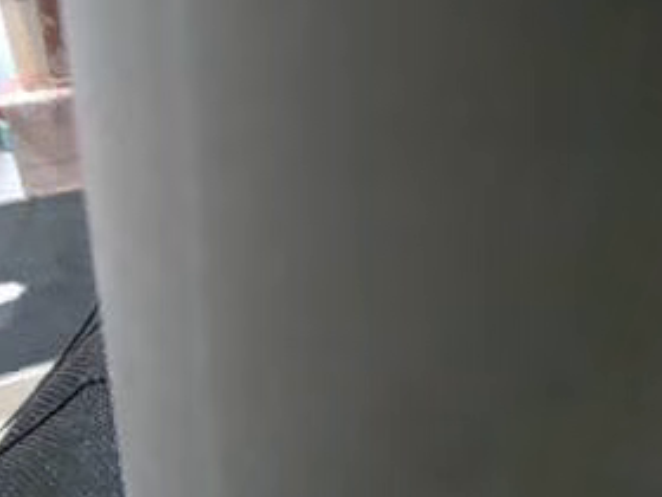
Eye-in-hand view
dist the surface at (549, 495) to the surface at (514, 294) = 1.2 cm.
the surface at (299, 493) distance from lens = 5.7 cm.
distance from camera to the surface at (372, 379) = 5.3 cm.
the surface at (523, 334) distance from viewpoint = 5.1 cm.
